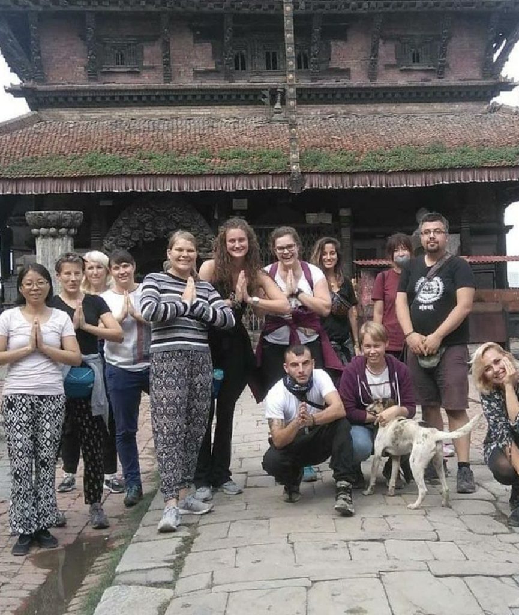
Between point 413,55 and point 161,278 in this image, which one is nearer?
point 161,278

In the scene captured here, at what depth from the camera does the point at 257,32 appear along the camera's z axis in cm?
1744

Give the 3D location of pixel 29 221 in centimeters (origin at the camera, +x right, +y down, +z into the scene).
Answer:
(-310, -115, 910)

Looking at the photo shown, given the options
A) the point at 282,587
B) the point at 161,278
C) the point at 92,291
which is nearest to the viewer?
the point at 282,587

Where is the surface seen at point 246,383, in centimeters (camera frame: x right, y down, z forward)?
(-10, 56, 495)

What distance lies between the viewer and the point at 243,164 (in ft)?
44.7

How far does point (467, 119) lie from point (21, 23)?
36.9 ft

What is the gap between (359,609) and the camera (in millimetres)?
2906

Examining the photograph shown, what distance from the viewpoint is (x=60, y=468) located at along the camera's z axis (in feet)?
20.7

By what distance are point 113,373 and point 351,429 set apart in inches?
71.6

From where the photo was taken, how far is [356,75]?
17.7 metres

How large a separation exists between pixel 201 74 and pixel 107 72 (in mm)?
2386

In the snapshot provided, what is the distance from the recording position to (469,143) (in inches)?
572

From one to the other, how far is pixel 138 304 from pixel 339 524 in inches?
81.8

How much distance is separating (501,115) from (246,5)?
6.73 m

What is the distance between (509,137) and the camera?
14.7 m

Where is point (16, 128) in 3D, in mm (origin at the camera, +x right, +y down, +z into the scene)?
(-5578, -4111, 15477)

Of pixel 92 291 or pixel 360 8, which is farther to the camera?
pixel 360 8

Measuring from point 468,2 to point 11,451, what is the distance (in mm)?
16429

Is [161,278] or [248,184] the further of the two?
[248,184]

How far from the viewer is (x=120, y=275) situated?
534 cm

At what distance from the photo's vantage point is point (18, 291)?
4367mm

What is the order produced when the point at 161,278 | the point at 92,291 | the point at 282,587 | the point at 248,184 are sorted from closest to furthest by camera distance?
the point at 282,587, the point at 161,278, the point at 92,291, the point at 248,184
